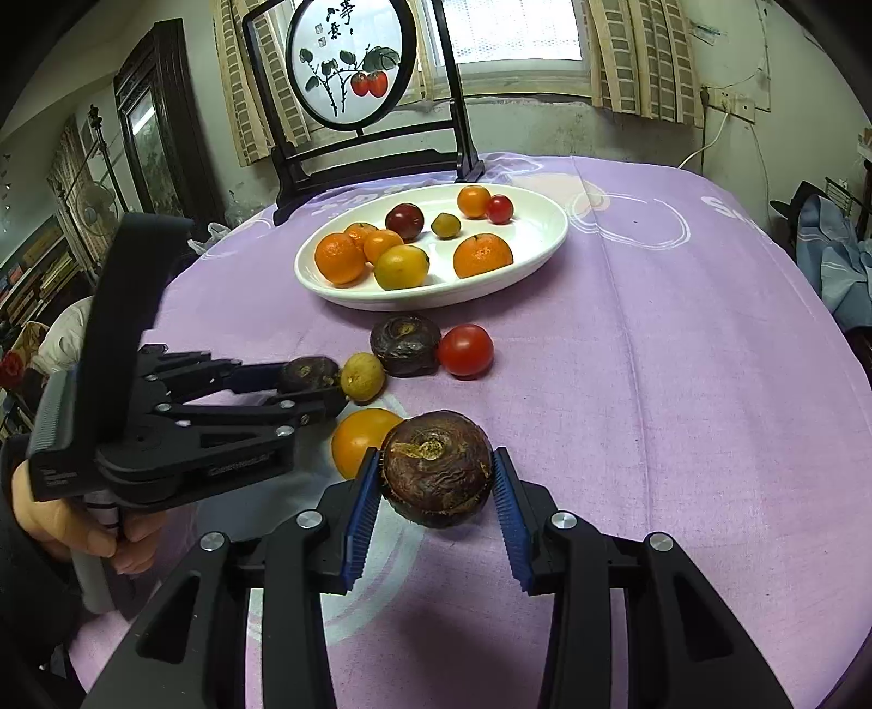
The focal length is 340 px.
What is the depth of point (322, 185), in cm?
51.7
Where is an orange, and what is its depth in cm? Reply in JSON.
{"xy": [483, 252], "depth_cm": 21.9}
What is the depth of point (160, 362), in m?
0.146
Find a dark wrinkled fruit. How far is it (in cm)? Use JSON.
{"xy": [437, 476], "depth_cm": 10.2}
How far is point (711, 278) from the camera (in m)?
0.210
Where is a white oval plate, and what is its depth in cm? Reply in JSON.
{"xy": [537, 230], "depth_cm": 29.2}
